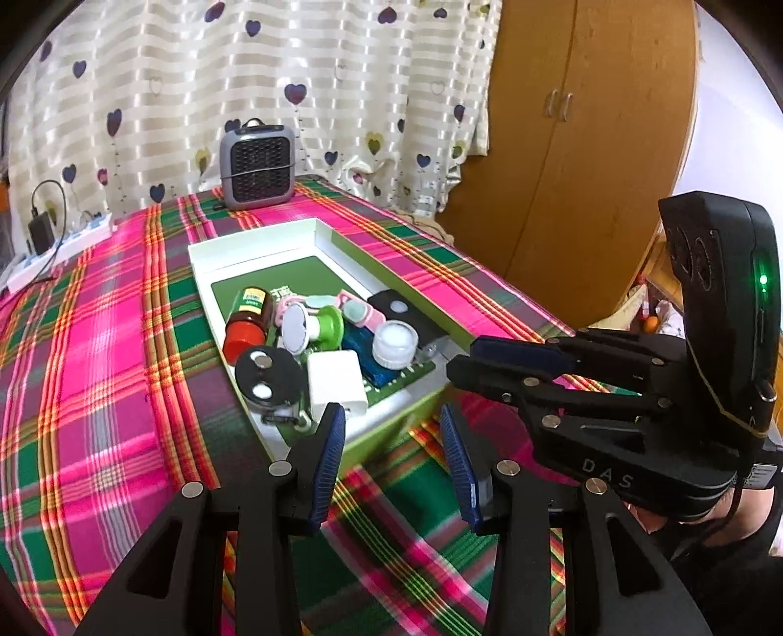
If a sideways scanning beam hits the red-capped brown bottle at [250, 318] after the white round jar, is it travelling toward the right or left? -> left
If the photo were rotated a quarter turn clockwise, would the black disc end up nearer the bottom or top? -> top
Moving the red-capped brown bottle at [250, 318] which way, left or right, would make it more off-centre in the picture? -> left
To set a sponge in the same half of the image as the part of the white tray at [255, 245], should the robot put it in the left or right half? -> left
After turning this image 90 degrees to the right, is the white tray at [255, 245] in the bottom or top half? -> top
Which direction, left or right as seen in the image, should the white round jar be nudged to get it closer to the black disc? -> left
